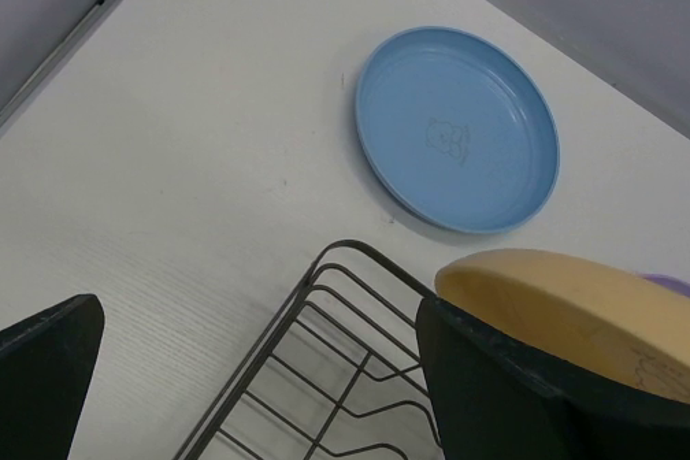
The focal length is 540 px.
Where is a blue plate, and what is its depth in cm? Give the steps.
Location: (456, 129)
Edge pixels: (376, 50), (536, 211)
Span in the image = √((536 − 376)² + (211 − 50)²) = 227 px
Actual span ≈ 19.9 cm
Distance = focal length × actual span / span in the image = 540 × 19.9 / 227 = 47.3 cm
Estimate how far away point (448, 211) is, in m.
0.459
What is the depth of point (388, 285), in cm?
42.8
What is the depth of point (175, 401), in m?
0.363
